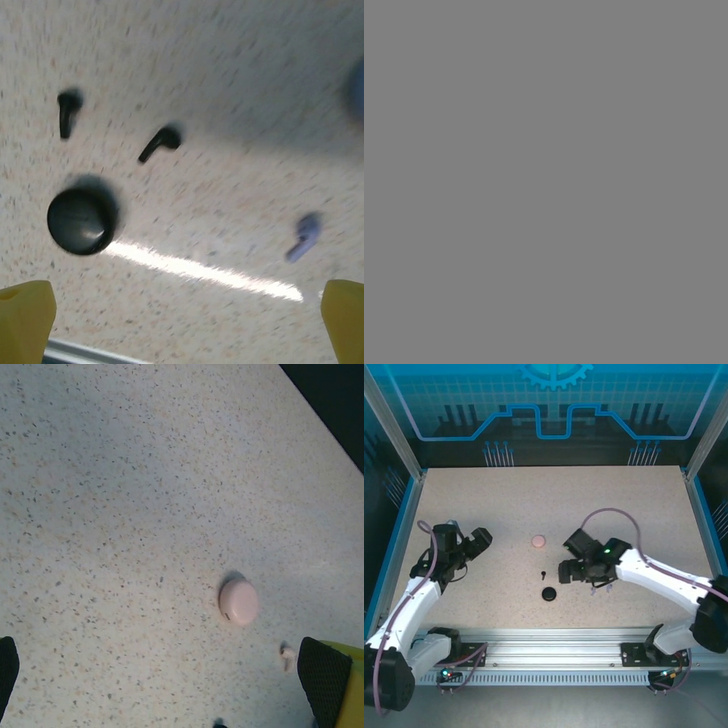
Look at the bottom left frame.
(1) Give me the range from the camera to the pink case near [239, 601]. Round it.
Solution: 30 cm
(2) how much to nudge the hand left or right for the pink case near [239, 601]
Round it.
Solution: Right: 8 cm
